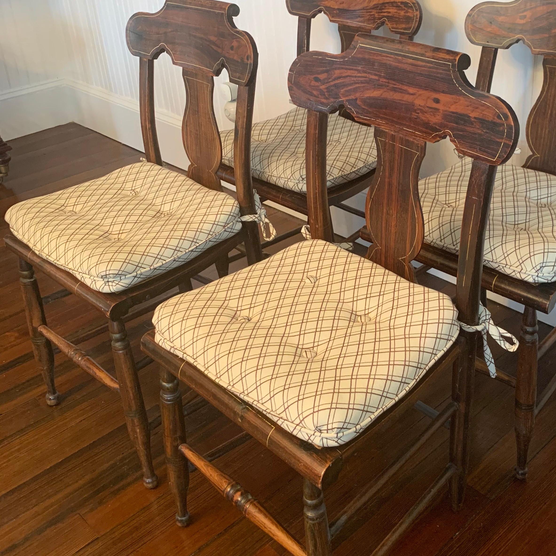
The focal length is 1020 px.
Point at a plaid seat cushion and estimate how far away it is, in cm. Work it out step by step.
Location: (312, 338)
Edge pixels: (157, 330), (451, 344)
Apparent span = sqrt((451 - 157)^2 + (344 - 330)^2) = 294 px
Actual span: about 41.8 cm
Distance from the camera = focal length * actual span / apparent span = 1020 * 41.8 / 294 = 145.0 cm
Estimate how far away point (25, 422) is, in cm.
195.9
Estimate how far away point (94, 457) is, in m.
1.861
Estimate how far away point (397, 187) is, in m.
1.510
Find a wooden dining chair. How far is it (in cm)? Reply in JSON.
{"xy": [344, 308], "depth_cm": 151.0}
